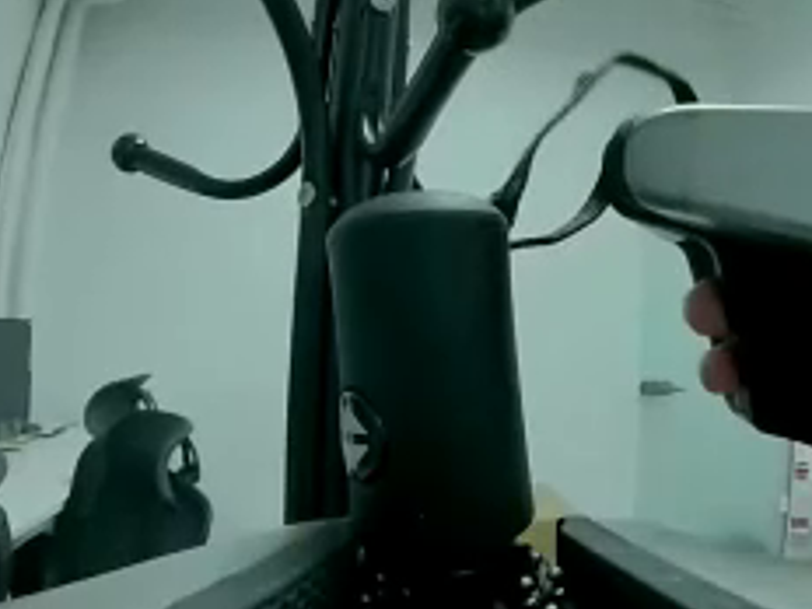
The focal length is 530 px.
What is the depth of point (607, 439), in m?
2.632
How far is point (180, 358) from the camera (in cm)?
219.6
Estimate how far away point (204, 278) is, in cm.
225.3
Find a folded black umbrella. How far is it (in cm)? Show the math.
Position in the image: (432, 425)
Opposite edges: (411, 192), (444, 551)
Apparent size = sqrt((444 - 411)^2 + (551 - 192)^2) = 361 px
Real size ≈ 6.3 cm
Distance from the camera = focal length * real size / apparent size = 530 * 6.3 / 361 = 9.2 cm
